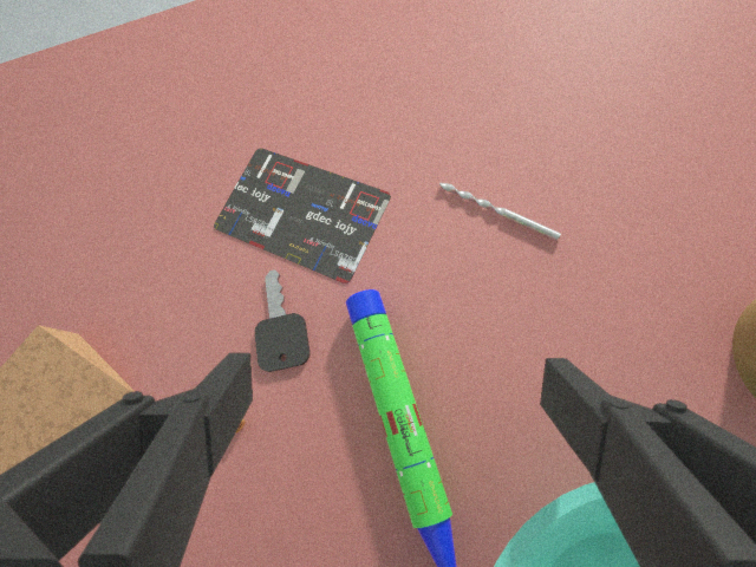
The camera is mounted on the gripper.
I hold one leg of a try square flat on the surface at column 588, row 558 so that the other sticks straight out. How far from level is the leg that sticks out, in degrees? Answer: 90 degrees
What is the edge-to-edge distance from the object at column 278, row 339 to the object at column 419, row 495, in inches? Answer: 0.9 inches
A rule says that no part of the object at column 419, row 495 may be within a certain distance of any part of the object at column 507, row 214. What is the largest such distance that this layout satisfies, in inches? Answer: 2.5 inches
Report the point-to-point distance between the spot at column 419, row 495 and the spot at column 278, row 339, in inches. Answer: 3.8 inches
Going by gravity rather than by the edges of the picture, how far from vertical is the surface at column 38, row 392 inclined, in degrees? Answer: 66 degrees
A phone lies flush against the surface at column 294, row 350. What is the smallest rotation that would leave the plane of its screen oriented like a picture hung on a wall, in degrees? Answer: 90 degrees
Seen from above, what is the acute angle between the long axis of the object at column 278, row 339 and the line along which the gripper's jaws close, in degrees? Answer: 78 degrees
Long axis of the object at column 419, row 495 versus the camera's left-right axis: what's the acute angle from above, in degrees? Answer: 72 degrees
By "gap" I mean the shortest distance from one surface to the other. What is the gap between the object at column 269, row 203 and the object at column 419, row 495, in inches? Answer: 0.5 inches
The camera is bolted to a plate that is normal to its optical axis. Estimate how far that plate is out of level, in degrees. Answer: 19 degrees
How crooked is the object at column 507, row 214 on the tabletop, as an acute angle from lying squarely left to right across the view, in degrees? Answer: 31 degrees
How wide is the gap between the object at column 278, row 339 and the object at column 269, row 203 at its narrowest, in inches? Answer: 0.3 inches
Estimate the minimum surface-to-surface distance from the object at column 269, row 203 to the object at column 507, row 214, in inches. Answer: 1.0 inches
